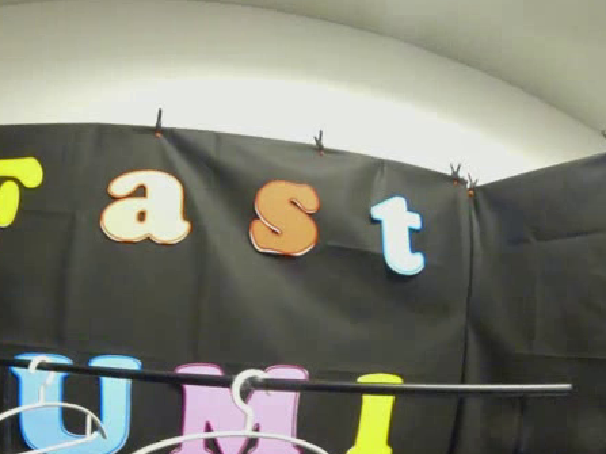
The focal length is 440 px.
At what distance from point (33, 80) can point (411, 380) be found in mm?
1829

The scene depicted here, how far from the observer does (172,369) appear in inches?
38.16

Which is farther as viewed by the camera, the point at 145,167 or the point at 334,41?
the point at 334,41

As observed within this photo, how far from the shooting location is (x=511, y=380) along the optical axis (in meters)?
1.063

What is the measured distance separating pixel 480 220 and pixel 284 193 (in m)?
0.701

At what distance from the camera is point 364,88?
1.954 meters

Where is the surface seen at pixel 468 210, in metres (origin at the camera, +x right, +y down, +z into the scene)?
(0.590, -0.096, 1.475)

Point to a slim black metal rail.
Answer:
(393, 389)

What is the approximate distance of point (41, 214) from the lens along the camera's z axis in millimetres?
979

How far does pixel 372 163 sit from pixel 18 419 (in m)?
1.325

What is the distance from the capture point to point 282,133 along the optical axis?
1382 mm

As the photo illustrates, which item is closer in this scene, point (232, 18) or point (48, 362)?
point (48, 362)

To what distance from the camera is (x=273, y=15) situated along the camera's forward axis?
200.3 cm

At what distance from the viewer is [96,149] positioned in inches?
43.75

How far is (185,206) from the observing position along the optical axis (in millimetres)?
1143

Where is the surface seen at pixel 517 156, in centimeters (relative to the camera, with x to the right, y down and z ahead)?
(100.0, -42.4, 181.3)

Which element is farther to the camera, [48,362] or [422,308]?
[422,308]

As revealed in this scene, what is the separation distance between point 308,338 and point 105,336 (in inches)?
21.05
